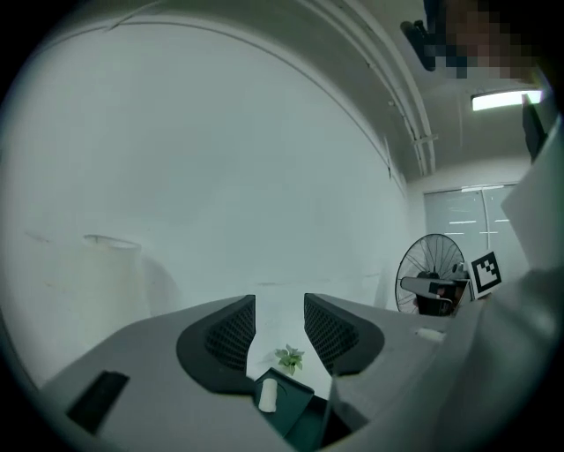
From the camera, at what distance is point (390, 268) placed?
110.9cm

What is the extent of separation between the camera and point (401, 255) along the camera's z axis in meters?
1.43

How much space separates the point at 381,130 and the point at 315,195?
200.5 centimetres

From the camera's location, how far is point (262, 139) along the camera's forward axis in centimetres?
39.9

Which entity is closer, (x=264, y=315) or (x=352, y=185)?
(x=264, y=315)

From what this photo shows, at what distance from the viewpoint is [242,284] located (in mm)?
345

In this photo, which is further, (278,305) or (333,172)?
(333,172)

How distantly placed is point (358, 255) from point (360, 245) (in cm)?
6.3

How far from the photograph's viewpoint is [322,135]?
579 mm

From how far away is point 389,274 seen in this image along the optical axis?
110.0cm

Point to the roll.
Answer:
(266,395)

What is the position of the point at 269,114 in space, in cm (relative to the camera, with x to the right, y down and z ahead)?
(-5.1, -42.4, 41.8)

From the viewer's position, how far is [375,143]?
3.512ft

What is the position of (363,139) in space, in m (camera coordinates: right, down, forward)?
(0.668, -0.711, 0.890)

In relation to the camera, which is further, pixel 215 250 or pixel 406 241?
pixel 406 241

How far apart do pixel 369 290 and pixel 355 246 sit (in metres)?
0.43

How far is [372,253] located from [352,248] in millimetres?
307

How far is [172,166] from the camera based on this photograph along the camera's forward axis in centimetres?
26.0

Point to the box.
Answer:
(295, 414)
